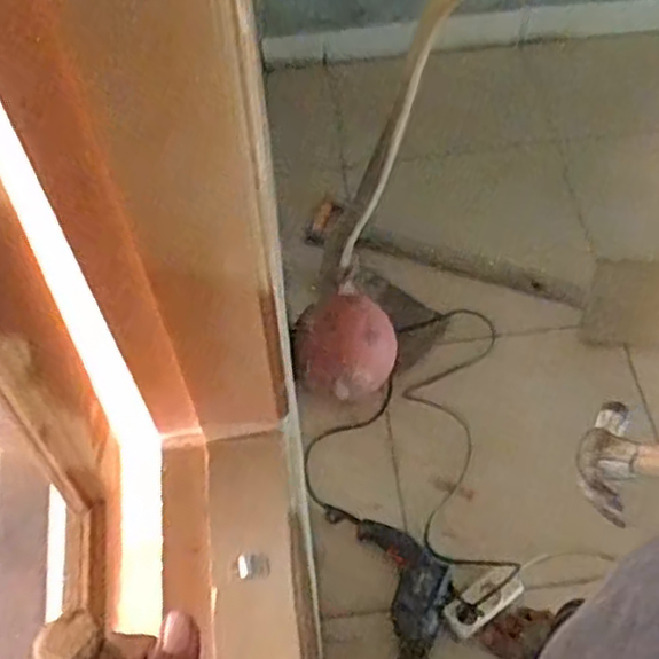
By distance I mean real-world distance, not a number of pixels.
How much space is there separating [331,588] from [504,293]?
2.321ft

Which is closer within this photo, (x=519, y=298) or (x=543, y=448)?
(x=543, y=448)

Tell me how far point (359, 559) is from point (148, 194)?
1.073 metres

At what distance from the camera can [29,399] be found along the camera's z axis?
42.4 cm

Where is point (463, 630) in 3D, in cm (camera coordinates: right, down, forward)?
(21.9, 49.3, 133.2)

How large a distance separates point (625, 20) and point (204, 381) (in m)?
2.003

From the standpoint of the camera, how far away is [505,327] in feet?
5.434

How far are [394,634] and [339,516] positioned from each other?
0.704ft

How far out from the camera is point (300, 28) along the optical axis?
2.102 m

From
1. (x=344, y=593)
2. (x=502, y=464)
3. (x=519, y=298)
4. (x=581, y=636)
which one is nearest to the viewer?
(x=581, y=636)

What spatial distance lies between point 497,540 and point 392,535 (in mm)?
184

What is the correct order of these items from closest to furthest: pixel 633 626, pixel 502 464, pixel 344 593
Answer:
pixel 633 626 → pixel 344 593 → pixel 502 464

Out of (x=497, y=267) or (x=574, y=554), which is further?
(x=497, y=267)

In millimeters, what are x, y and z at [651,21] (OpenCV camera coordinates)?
(860, -823, 2188)

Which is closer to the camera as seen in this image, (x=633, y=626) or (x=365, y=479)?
(x=633, y=626)

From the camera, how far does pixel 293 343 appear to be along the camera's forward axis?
1531 mm

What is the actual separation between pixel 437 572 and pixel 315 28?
1362mm

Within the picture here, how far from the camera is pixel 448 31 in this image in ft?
6.993

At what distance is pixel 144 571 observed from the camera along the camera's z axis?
60.3 centimetres

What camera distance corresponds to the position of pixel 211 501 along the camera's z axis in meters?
0.617

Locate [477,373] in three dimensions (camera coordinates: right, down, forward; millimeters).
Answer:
(289, 85, 1598)

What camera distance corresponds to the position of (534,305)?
1.689 m

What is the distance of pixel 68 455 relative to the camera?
0.487m
